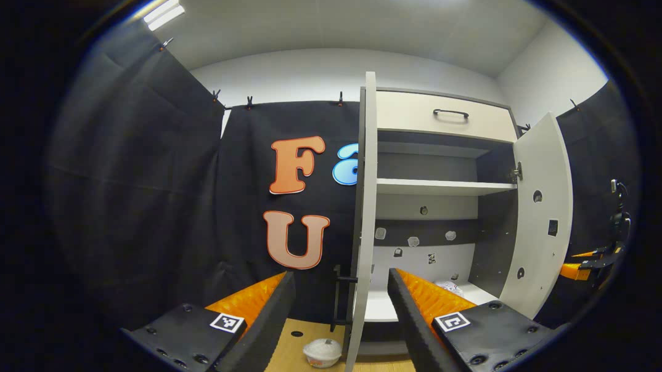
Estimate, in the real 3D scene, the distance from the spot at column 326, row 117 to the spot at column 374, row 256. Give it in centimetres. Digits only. 82.3
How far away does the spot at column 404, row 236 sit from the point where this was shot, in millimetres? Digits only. 713
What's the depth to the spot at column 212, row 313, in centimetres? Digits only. 6.6
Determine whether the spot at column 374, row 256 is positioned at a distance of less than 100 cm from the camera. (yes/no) Yes.
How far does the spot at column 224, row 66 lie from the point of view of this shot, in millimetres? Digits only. 1612
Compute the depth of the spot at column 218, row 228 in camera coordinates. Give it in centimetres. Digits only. 88.9
